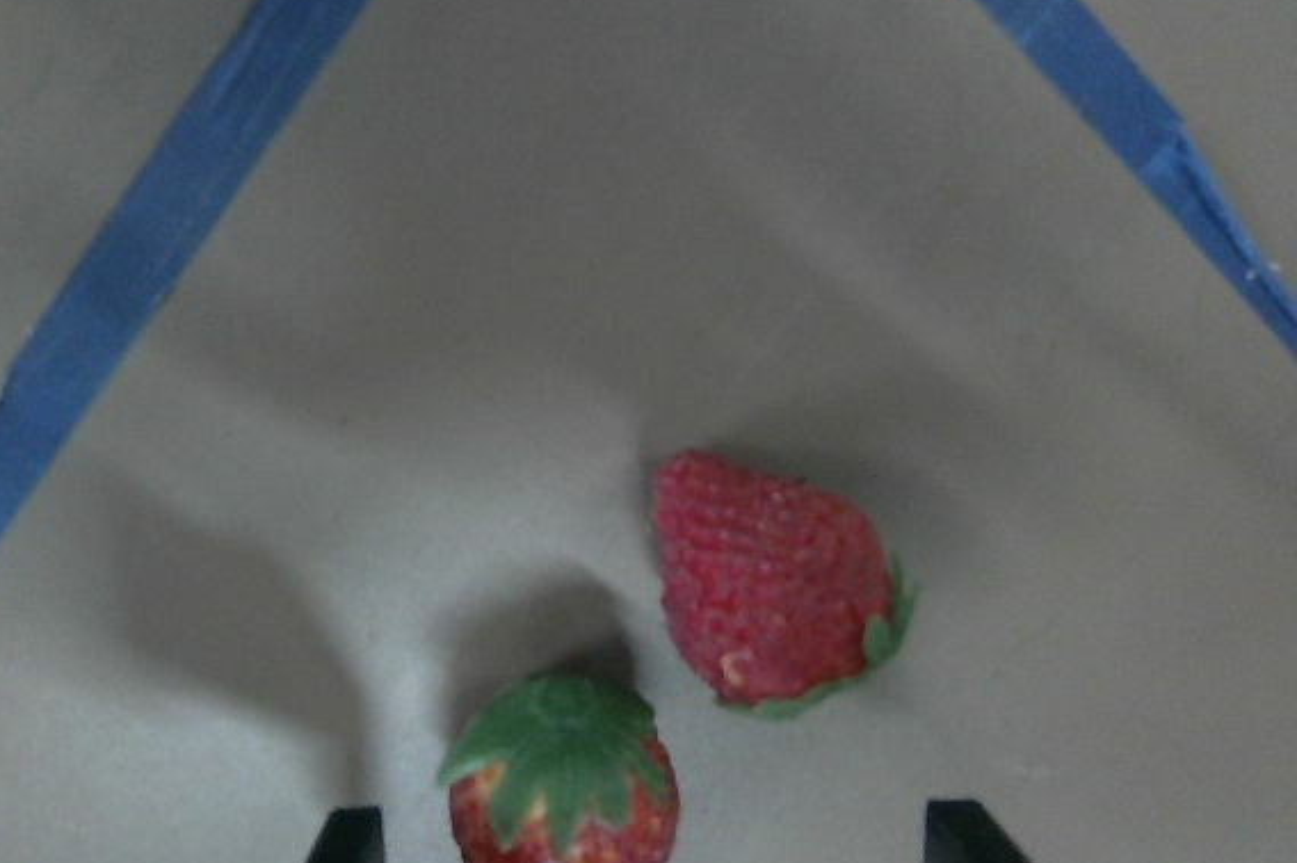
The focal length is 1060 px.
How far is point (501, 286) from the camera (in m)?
0.14
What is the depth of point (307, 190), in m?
0.13
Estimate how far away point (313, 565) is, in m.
0.14
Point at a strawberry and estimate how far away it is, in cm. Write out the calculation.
Location: (558, 777)
Edge pixels: (452, 827), (673, 770)
Size in the image = √((673 - 452)² + (827 - 770)²) = 228 px
Physical size ≈ 3.0 cm
Depth = focal length × physical size / size in the image = 1060 × 3.0 / 228 = 13.9 cm
